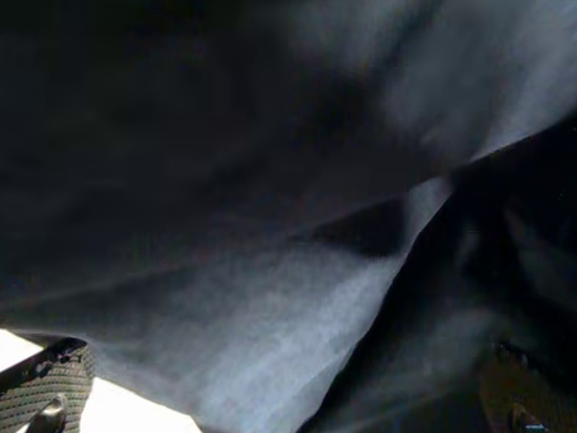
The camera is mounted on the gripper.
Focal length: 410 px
How far does the camera sit from point (x=168, y=212)? -> 3.9 inches
In this picture, how far from the camera is point (x=43, y=246)? -> 3.8 inches
Could you estimate how far point (x=563, y=71) is from the camera? -> 4.1 inches
Measure how far point (x=34, y=283) and point (x=168, y=212) are from each other. -> 1.4 inches
Find the real distance, not the image one, between point (x=163, y=296) and point (x=75, y=426). -> 1.3 inches
How far does point (x=511, y=390) sit from point (x=43, y=246)? -> 4.2 inches
Depth to point (x=511, y=390), please. -> 3.3 inches
